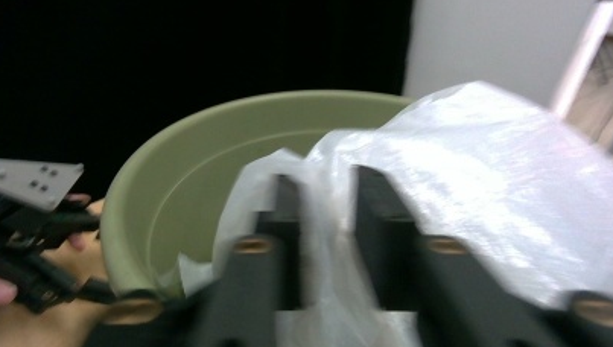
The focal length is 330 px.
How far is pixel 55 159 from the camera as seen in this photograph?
105.0cm

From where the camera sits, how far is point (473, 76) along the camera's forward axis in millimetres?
1657

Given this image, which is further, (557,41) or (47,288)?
(557,41)

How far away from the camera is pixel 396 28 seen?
5.591ft

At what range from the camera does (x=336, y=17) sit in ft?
4.77

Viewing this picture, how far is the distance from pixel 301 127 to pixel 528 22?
162.7 centimetres

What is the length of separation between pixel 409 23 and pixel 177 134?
1835mm

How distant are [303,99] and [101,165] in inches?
45.04

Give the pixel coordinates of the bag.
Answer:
(481,168)

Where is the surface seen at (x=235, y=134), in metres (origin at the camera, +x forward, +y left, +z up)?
(0.234, 0.051, 0.027)

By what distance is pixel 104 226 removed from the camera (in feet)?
0.41

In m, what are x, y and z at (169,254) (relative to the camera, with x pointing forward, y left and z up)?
(0.190, 0.080, -0.047)

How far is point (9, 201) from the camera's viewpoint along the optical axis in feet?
0.89

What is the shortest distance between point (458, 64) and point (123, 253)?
1.87 m

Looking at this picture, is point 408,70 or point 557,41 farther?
point 408,70

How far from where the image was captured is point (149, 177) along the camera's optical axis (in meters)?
0.17

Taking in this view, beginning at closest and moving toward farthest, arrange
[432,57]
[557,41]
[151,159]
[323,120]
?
[151,159] < [323,120] < [557,41] < [432,57]

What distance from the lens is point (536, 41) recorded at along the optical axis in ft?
4.70
